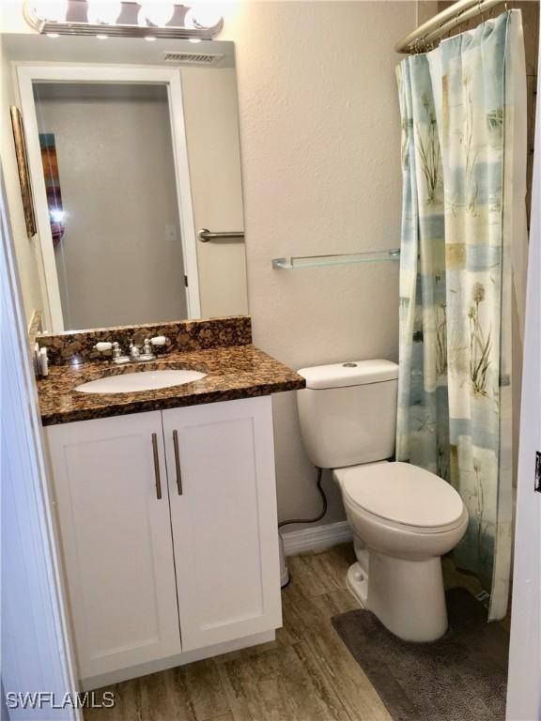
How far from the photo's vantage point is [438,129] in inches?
79.4

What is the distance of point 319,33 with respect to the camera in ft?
6.73

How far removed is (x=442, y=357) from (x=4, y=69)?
67.5 inches

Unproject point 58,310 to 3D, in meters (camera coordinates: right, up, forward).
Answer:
(-0.70, 0.17, 1.96)

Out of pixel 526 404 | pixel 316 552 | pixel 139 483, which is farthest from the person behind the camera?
pixel 316 552

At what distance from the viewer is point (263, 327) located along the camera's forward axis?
2.20m

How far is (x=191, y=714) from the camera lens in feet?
5.44

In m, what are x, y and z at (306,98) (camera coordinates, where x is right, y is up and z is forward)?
(0.13, 0.93, 2.08)

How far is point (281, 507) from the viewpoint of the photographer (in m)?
2.37

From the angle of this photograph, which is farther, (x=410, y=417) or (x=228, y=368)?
(x=410, y=417)

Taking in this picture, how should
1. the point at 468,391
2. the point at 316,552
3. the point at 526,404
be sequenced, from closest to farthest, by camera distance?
the point at 526,404
the point at 468,391
the point at 316,552

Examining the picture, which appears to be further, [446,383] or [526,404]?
[446,383]

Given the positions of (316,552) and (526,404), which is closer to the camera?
(526,404)

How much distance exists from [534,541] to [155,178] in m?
1.60

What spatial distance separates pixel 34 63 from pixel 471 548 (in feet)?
7.02

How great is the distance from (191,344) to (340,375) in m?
0.55

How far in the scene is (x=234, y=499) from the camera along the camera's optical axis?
1697 millimetres

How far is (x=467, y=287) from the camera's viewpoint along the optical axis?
73.8 inches

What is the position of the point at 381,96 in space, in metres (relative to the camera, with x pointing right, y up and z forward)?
(0.41, 0.97, 2.17)

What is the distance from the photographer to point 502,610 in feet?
6.29

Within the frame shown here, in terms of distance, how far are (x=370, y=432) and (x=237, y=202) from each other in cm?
97

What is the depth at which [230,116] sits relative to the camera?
6.58 ft

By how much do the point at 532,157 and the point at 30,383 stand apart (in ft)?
6.34
